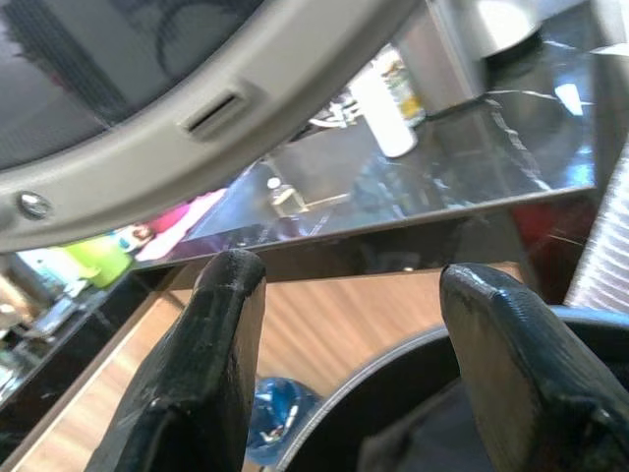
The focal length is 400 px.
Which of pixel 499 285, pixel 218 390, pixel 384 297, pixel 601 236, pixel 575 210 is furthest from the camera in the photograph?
pixel 384 297

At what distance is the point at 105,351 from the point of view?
3.556 ft

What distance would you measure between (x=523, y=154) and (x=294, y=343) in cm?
59.1

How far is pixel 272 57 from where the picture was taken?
11.2 cm

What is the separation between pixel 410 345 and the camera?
27.1 centimetres

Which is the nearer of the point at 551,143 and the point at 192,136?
the point at 192,136

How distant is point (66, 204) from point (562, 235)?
0.445 m

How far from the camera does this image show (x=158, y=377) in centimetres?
6.0

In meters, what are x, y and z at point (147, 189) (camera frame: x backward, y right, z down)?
(-0.137, -0.058, -0.016)

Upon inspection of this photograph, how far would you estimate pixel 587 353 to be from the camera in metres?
0.064

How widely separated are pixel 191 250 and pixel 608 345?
0.868 meters

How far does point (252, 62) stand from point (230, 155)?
0.100ft

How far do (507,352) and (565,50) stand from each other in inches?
28.19

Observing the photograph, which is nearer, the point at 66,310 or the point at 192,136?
the point at 192,136

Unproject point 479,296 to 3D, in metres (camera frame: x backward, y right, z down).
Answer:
(-0.082, 0.033, 0.012)

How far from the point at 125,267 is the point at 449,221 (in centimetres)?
104.3

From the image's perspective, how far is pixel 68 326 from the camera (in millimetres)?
1106

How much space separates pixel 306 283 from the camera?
73.7 cm

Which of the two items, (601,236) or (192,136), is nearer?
(192,136)

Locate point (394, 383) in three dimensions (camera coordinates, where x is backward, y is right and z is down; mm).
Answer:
(-277, 52, 102)

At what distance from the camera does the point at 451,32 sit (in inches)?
24.08

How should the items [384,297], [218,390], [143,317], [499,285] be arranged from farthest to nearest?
[143,317] > [384,297] > [499,285] > [218,390]

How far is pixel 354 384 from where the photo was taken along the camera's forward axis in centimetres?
27.7
